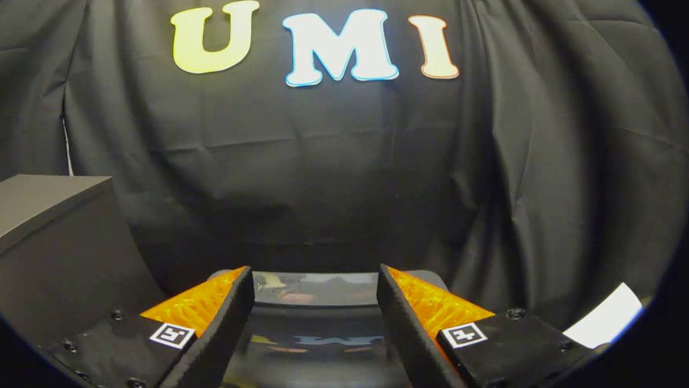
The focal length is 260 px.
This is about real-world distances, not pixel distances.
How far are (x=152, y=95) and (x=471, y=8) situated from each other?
132.3 centimetres

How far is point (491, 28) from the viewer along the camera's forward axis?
0.709 metres

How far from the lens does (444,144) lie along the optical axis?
86.5 cm

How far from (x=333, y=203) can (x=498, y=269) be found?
67.8 cm

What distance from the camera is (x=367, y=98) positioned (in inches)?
30.29

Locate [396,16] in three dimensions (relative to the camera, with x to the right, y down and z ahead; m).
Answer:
(0.207, -0.715, 0.706)

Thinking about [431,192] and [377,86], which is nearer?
[377,86]

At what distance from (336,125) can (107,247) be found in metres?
0.714

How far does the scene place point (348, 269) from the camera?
0.952 metres

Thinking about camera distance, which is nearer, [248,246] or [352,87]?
[352,87]

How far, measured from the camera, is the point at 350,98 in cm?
76.4

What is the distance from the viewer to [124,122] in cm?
63.4

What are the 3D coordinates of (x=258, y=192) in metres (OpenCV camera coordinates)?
(-0.278, -0.003, 0.810)

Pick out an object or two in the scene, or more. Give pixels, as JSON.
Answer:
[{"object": "grey box-shaped cabinet", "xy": [46, 239]}, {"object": "washing machine lid", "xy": [314, 349]}]

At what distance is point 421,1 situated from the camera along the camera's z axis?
0.700 metres

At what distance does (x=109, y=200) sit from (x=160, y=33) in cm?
83.2

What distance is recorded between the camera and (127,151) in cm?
67.2
